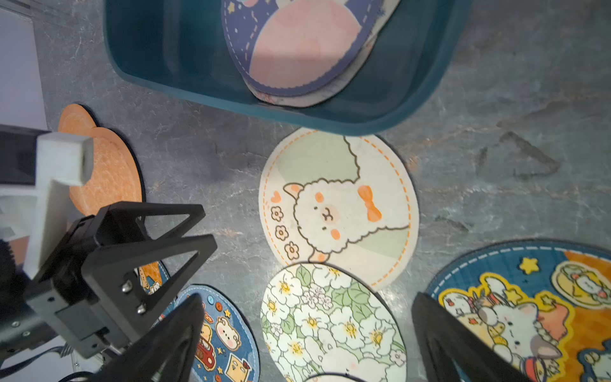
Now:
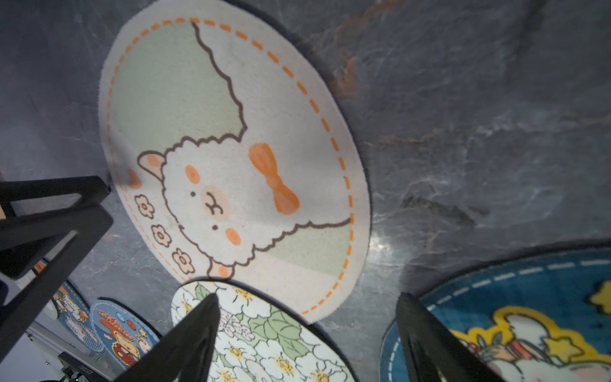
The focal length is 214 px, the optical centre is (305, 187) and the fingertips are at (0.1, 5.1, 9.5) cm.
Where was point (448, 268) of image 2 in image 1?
[457, 253]
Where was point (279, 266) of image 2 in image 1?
[362, 252]
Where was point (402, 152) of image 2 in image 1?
[435, 196]
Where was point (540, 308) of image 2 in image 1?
[500, 273]
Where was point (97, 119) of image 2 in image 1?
[264, 163]
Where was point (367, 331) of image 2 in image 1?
[411, 296]
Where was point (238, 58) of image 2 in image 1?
[362, 148]
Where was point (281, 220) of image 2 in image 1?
[369, 225]
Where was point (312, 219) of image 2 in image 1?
[387, 225]
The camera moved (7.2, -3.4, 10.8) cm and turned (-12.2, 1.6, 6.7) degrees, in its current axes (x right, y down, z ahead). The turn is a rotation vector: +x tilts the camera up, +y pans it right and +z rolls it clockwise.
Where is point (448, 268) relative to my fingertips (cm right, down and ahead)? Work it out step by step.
In image 1: (457, 253)
Lens distortion: small
With the camera's turn undone = (457, 253) rotated by (12.2, -1.6, -6.7) degrees = (447, 188)
Shift in y = 188 - 268 = -80 px
Pixels from centre = 188 - 187 = 1 px
Depth = (focal length * move down - pixels from centre * move ahead) / shift = (214 * (-3.4) - 1 * 10.8) / (-80) = (-727.6 - 10.8) / (-80) = -738.4 / (-80) = 9.2 cm
Right of the camera: about 6.2 cm
Down from the camera: about 3.3 cm
Offset = (right, down, depth) - fingertips = (6.2, 3.3, 9.2) - (0.1, 5.1, 9.5) = (6.1, -1.8, -0.3) cm
Between the fingers? no
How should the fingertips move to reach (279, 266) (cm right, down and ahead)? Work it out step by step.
In image 1: (362, 252)
Lens distortion: small
With the camera's turn undone = (362, 252) rotated by (12.2, -1.6, -6.7) degrees = (358, 198)
Shift in x = 358 - 279 = 79 px
Pixels from centre = 358 - 305 = 53 px
Depth = (focal length * move right - pixels from centre * move ahead) / shift = (214 * 7.2 - 53 * 10.8) / 79 = (1540.8 - 572.4) / 79 = 968.4 / 79 = 12.3 cm
Right of the camera: about -1.5 cm
Down from the camera: about 4.2 cm
Offset = (right, down, depth) - fingertips = (-1.5, 4.2, 12.3) - (0.1, 5.1, 9.5) = (-1.6, -0.9, 2.8) cm
Between the fingers? no
